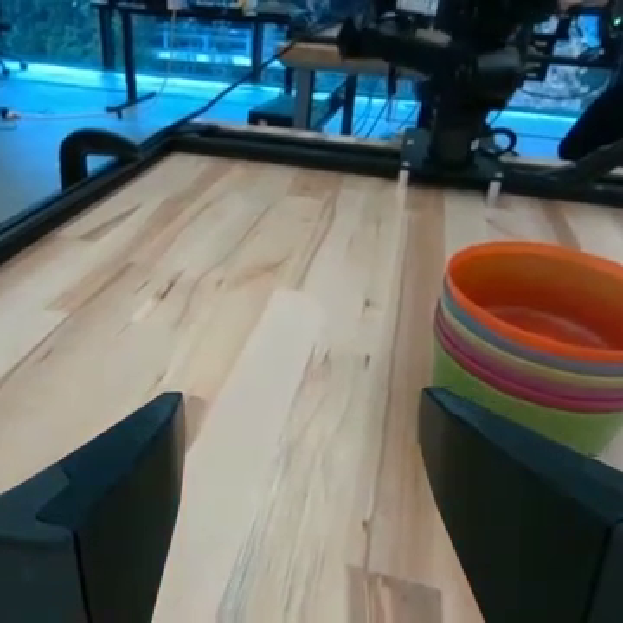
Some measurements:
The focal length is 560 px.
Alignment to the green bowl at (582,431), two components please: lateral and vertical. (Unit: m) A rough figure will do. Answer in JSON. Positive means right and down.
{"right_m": 0.16, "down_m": 0.09}
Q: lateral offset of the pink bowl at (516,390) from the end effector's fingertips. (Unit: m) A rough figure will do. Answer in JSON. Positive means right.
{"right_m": 0.12}
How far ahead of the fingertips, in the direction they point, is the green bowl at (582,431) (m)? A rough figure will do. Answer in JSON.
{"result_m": 0.15}
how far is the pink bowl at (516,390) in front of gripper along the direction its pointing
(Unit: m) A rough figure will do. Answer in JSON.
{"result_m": 0.15}
